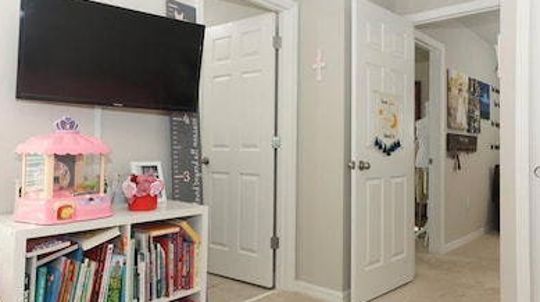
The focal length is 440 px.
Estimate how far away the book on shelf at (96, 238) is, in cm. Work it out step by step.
Edge pixels: (73, 240), (119, 228)
Real size ≈ 19.1 cm
Size in pixels = √((119 - 73)² + (240 - 228)²) = 48 px
Depth = focal length × real size / size in pixels = 440 × 19.1 / 48 = 175.1 cm
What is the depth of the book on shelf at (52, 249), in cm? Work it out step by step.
Edge pixels: (25, 252), (73, 245)
Real size ≈ 17.6 cm
Size in pixels = √((73 - 25)² + (252 - 245)²) = 49 px
Depth = focal length × real size / size in pixels = 440 × 17.6 / 49 = 158.0 cm
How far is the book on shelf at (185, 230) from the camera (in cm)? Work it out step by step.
Edge pixels: (177, 219), (200, 243)
Real size ≈ 16.0 cm
Size in pixels = √((200 - 177)² + (243 - 219)²) = 33 px
Depth = focal length × real size / size in pixels = 440 × 16.0 / 33 = 213.3 cm
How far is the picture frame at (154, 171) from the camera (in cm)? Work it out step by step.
Edge pixels: (160, 160), (160, 203)
Real size ≈ 22.4 cm
Size in pixels = 203 - 160 = 43 px
Depth = focal length × real size / size in pixels = 440 × 22.4 / 43 = 229.2 cm
